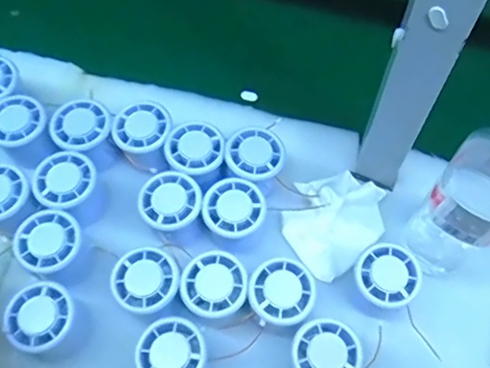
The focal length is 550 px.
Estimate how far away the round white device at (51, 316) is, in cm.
46.5
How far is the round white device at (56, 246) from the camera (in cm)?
49.2
